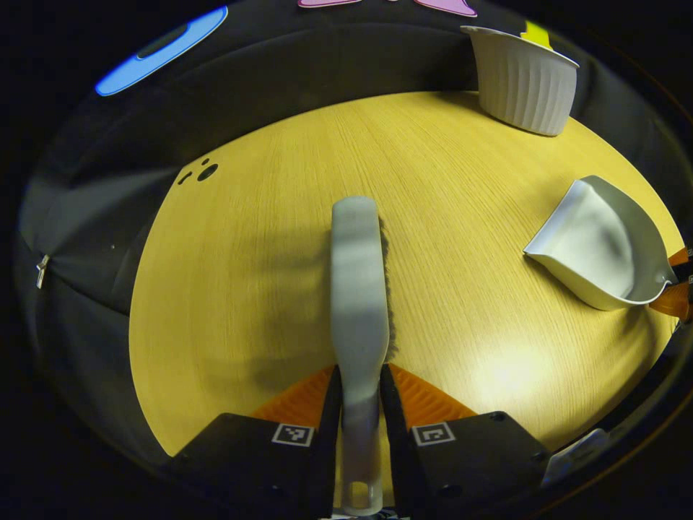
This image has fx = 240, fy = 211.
- Tell me how far it is between point (458,136) and point (304,186). In inches, please. Return JSON.
- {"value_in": 8.6}
- What distance is point (530,204) from the camera at (inches)? Return JSON.
- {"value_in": 6.9}
- how far point (530,204) from point (376,396)
In inches, please. Return JSON.
- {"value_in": 9.5}
- How far away does point (260,414) sit from the point where this was shot (inches)? Return JSON.
- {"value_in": 3.1}
- Ranking point (458,136) and point (376,396) by distance from the camera, which comes out farther? Return JSON.
- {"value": "point (458,136)"}
- the depth at point (361,276) (inches)? Return JSON.
- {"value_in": 5.4}
- How far off is point (330,211) from whoever took this picture (inches)? Return JSON.
- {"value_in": 8.8}
- Tell me the distance between the camera and point (304,186). In inches, please. Return JSON.
- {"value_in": 9.9}
